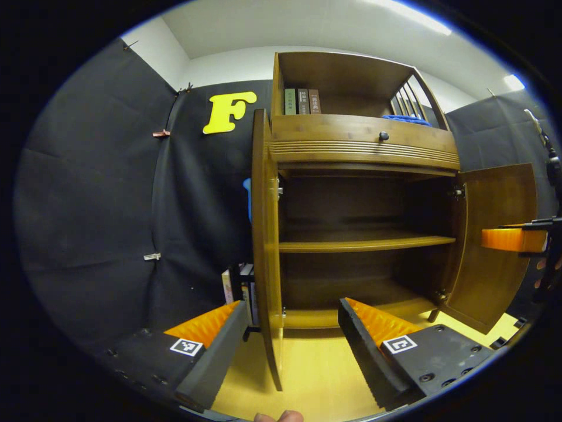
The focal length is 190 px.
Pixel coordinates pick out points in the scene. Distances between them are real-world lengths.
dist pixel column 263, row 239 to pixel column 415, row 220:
77 centimeters
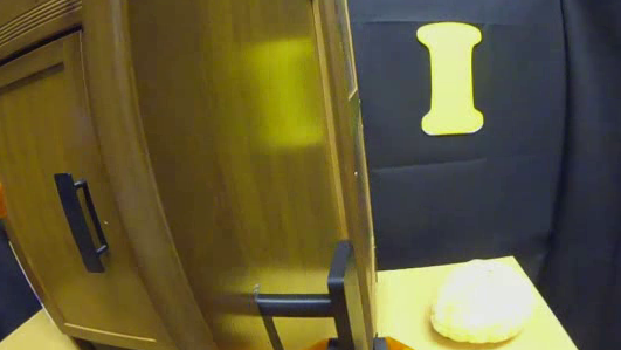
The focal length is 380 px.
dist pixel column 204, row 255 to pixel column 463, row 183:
97 centimeters
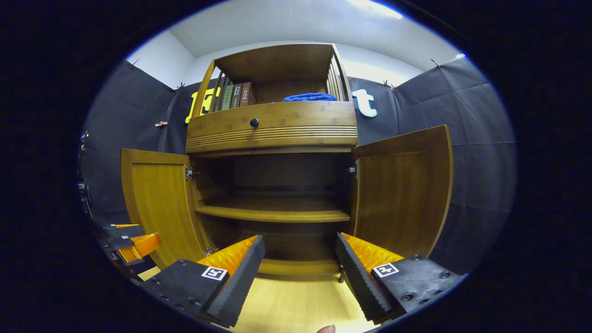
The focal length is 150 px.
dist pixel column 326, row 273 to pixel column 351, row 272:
56 centimeters
